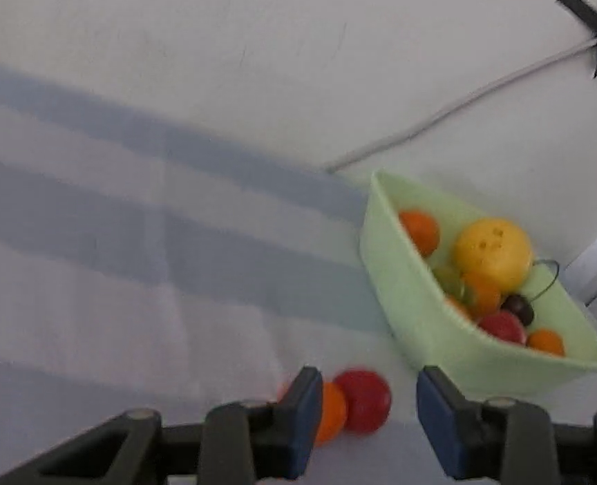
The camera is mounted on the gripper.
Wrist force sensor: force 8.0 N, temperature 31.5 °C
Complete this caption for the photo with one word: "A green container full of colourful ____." Fruit
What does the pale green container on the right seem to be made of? Probably plastic
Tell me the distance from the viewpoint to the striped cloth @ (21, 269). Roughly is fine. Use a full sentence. From the lens, the striped cloth @ (21, 269) is about 0.20 m away.
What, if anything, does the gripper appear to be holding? Nothing; its jaws are open
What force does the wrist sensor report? The wrist sensor reports a force of 8.0 N.
